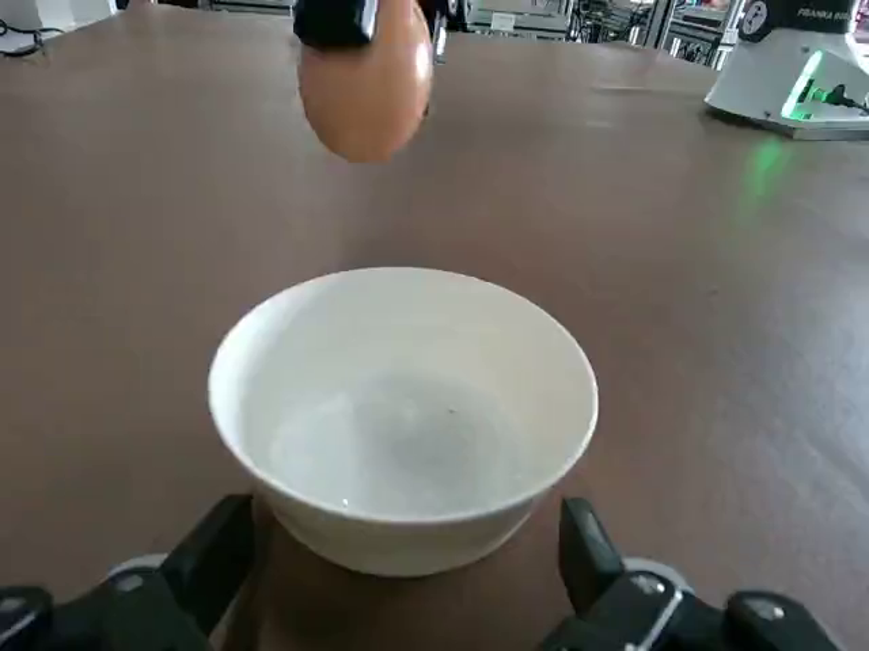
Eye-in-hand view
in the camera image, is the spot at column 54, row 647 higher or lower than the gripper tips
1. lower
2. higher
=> 1. lower
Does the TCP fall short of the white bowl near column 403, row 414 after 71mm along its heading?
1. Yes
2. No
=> 2. No
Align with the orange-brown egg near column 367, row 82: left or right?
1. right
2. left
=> 2. left
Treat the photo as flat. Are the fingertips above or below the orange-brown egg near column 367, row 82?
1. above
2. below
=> 2. below
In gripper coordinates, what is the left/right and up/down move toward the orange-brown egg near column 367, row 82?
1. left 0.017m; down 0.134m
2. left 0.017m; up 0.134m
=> 2. left 0.017m; up 0.134m
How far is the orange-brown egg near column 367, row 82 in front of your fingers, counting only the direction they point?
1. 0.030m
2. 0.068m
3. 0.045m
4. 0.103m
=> 3. 0.045m
